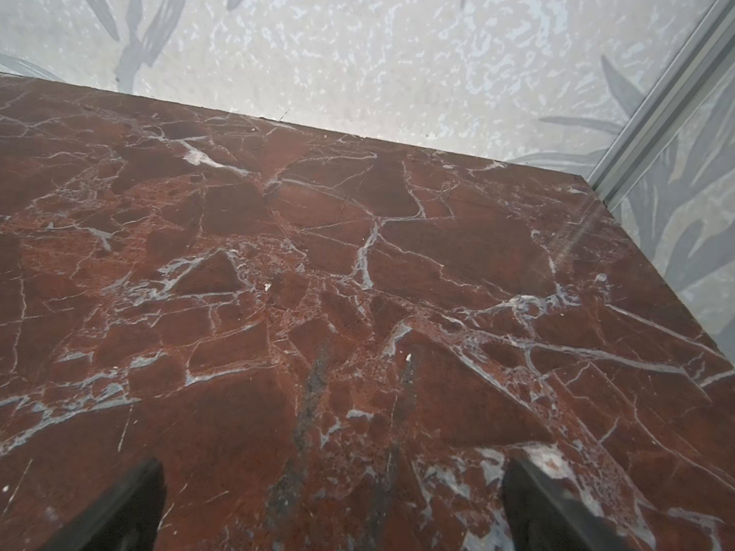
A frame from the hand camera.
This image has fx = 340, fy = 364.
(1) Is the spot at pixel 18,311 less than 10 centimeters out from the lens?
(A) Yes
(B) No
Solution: (B) No
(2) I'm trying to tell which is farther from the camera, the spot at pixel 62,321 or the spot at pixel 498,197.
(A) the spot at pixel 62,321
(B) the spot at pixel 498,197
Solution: (B) the spot at pixel 498,197
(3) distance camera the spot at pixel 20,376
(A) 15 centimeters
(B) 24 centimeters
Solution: (A) 15 centimeters
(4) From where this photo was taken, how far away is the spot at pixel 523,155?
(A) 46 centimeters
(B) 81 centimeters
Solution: (A) 46 centimeters
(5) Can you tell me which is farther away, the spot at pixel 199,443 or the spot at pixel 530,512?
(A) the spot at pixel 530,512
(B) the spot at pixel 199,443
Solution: (B) the spot at pixel 199,443
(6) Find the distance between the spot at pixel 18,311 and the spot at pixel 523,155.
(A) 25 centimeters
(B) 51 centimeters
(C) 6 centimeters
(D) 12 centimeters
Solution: (B) 51 centimeters
